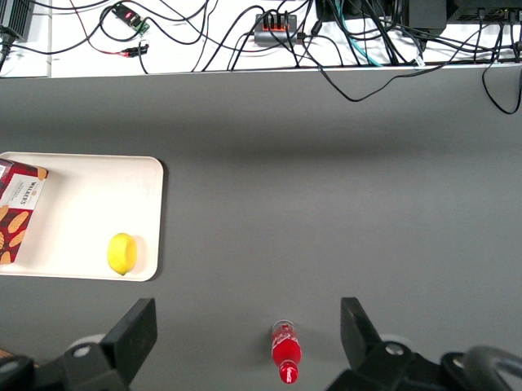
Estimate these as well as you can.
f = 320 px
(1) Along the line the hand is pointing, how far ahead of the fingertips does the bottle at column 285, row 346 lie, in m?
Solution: Estimated 0.341 metres.
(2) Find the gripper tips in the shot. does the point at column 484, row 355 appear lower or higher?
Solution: The point at column 484, row 355 is lower in the shot.
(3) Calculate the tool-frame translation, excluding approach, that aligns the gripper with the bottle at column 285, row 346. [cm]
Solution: You'd move 4.3 centimetres to the right and 24.5 centimetres down.
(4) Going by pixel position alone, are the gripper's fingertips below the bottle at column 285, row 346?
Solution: No.
